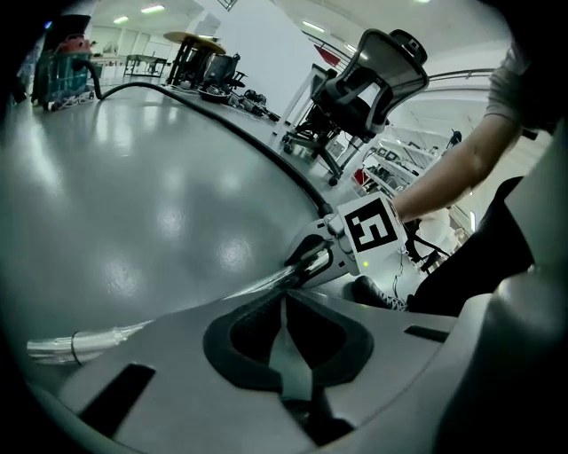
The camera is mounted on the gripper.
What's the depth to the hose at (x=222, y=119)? 0.615 meters
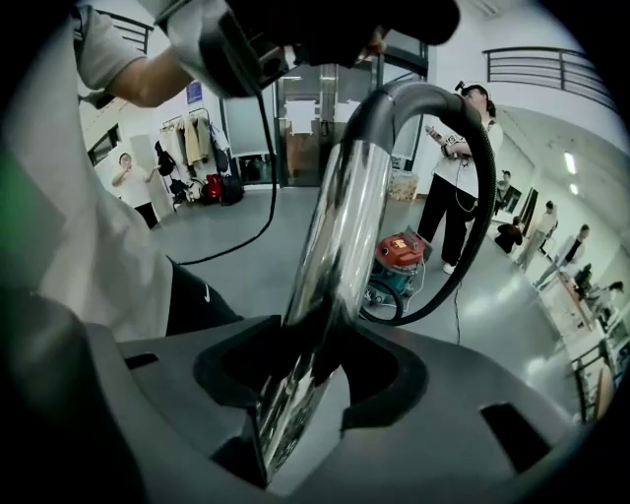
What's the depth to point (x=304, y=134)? 2.207 meters
